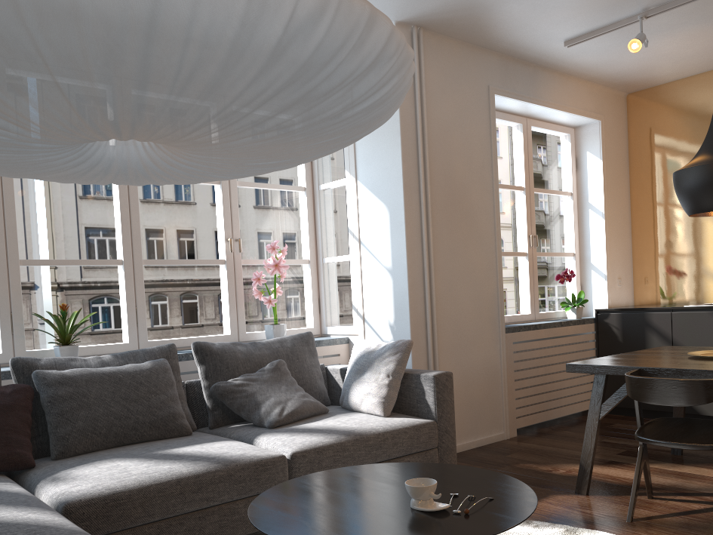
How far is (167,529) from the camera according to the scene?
2518 mm

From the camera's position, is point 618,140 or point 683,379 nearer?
point 683,379

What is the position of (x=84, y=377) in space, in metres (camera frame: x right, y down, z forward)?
(-1.28, 0.52, 3.11)

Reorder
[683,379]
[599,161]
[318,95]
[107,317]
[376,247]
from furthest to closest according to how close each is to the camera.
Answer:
[107,317]
[599,161]
[376,247]
[683,379]
[318,95]

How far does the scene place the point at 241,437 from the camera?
3.29 metres

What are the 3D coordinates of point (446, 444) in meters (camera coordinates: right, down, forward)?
(0.49, 0.95, 3.54)

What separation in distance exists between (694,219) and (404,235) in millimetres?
2905

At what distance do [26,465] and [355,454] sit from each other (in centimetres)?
143

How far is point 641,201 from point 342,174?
47.2 m

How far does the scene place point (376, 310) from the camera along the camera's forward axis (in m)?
4.47

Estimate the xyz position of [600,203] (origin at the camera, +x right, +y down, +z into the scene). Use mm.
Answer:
(2104, -551, 5801)

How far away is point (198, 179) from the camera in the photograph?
2.00m

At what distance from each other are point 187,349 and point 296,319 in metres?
49.3

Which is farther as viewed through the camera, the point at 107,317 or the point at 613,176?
the point at 107,317

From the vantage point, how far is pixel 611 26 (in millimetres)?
4513

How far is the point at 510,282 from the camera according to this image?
49619 millimetres

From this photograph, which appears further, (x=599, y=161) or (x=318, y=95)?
(x=599, y=161)

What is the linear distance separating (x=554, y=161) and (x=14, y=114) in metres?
54.0

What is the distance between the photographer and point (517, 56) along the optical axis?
5.04 m

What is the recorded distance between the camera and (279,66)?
1.31 meters

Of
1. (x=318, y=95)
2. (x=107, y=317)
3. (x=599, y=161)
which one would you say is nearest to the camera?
(x=318, y=95)

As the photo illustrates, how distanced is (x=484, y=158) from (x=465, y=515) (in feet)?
11.3

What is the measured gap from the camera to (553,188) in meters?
51.9
